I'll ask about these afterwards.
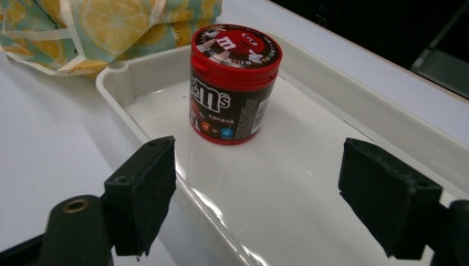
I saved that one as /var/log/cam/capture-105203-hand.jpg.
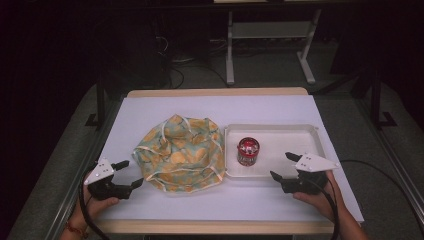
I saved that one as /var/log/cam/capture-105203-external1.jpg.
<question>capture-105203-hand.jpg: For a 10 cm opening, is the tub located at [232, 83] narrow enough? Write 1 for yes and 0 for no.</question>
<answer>1</answer>
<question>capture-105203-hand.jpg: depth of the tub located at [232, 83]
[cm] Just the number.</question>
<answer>15.5</answer>
